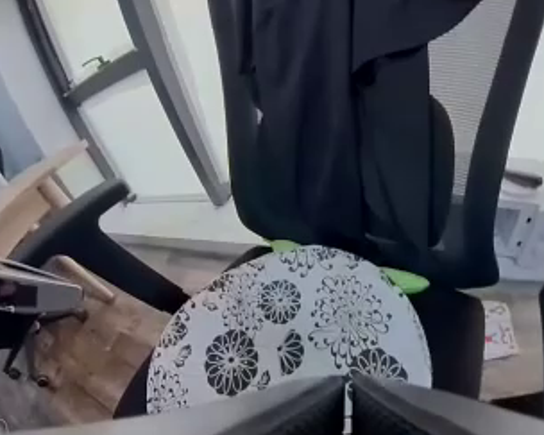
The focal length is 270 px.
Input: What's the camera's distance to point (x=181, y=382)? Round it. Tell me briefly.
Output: 0.36 metres or so.
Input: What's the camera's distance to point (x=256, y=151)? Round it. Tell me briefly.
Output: 0.46 metres or so.
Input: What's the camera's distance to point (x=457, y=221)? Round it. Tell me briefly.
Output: 0.28 metres or so.
